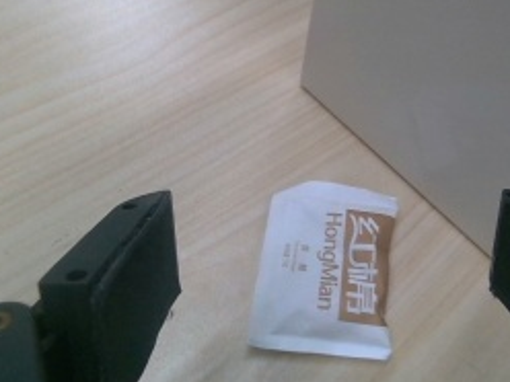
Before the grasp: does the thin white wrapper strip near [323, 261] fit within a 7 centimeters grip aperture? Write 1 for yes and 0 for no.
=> 1
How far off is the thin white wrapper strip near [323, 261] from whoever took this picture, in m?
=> 0.163 meters
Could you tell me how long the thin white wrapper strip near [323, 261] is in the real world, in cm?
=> 6.5 centimeters
